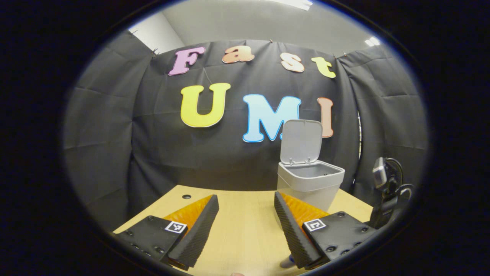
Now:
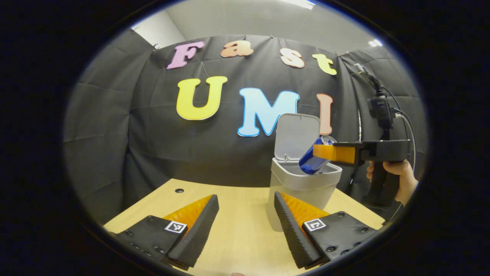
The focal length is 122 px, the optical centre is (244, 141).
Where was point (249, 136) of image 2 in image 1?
[254, 142]
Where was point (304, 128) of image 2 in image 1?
[307, 133]
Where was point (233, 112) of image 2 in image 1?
[237, 119]
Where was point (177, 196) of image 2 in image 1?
[184, 202]
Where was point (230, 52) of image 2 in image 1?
[231, 58]
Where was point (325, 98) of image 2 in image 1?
[326, 102]
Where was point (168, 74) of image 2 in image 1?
[170, 81]
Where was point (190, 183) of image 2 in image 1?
[196, 189]
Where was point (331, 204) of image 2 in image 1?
[335, 204]
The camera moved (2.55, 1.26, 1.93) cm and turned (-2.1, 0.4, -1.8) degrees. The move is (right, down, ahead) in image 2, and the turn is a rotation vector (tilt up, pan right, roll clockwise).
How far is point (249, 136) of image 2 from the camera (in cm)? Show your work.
Match in image 1: (254, 142)
Lens distortion: small
Without the rotation = (254, 142) rotated by (2.1, -0.4, 1.8) degrees = (253, 138)
Disparity in x = 253 - 249 = 4 px, too small to triangulate
Estimated depth ≈ 74.5 cm
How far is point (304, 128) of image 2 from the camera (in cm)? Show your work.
Match in image 1: (307, 133)
Lens distortion: too large to triangulate
Estimated depth ≈ 48.7 cm
